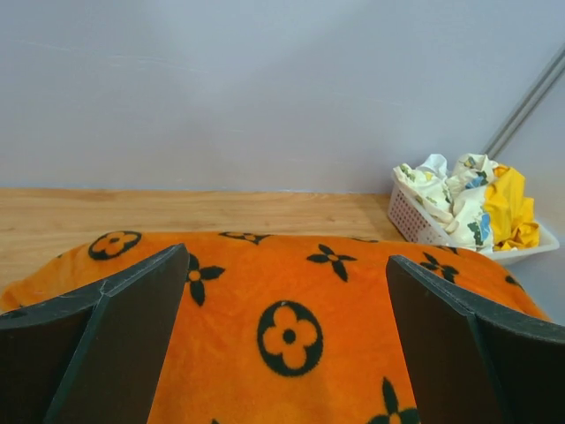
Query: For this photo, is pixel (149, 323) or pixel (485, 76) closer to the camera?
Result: pixel (149, 323)
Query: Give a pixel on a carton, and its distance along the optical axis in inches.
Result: no carton in this image
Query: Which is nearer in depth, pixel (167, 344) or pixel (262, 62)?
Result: pixel (167, 344)
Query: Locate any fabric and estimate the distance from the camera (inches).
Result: (291, 327), 11.4 inches
